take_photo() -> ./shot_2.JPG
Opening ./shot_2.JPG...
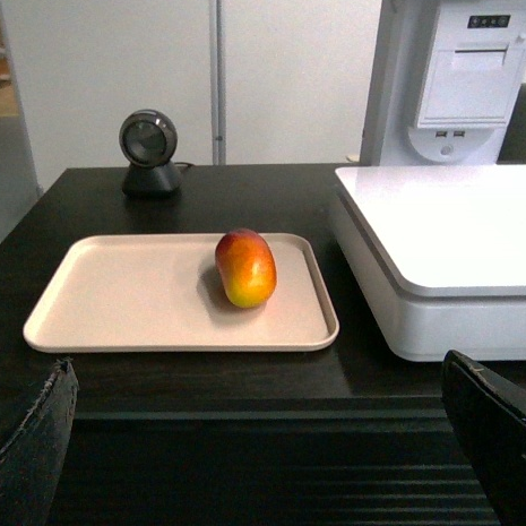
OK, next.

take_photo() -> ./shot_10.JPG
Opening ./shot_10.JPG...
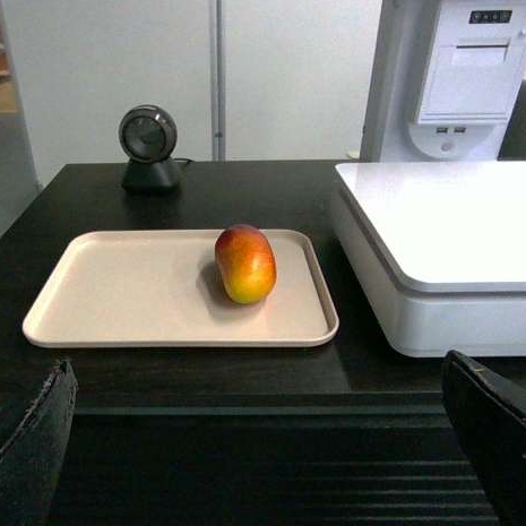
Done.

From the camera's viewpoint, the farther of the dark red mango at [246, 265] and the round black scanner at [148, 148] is the round black scanner.
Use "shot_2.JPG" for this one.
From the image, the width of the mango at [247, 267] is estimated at 59 millimetres.
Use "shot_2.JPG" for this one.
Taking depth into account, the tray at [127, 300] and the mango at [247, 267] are 138 millimetres apart.
